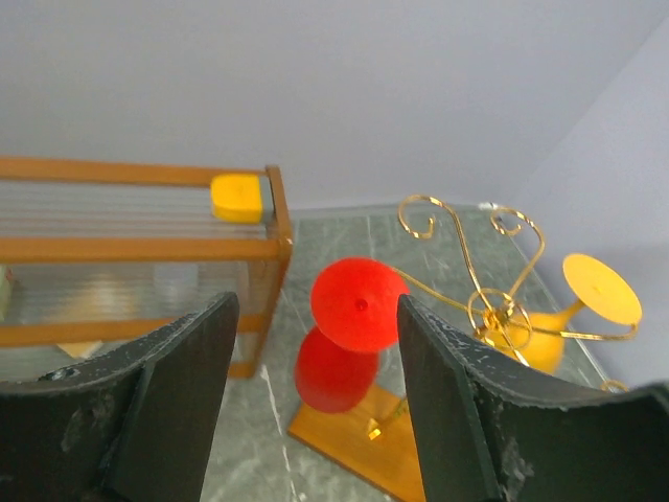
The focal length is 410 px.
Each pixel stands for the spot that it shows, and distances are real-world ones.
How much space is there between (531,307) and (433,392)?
31.36 inches

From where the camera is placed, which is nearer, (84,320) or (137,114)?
(84,320)

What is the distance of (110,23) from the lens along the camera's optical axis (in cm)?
45.1

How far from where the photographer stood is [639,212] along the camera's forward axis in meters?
0.72

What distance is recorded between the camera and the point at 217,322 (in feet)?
0.41

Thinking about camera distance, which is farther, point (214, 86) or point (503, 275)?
point (503, 275)

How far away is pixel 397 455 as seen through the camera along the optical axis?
54.0cm

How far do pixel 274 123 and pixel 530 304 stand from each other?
597 mm

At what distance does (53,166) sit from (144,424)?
0.34 metres

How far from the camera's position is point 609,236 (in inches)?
30.29

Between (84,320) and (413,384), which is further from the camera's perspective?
(84,320)

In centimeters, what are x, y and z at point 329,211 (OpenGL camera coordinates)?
(-0.7, 8.4, -81.7)

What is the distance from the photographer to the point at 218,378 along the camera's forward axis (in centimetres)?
12.7

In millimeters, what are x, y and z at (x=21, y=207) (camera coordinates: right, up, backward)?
(-243, 36, -316)

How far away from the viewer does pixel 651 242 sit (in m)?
0.70

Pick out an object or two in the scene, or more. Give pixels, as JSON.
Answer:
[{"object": "red glass", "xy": [358, 303]}]

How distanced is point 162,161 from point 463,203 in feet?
2.15

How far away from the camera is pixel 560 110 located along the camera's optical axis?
2.551 ft
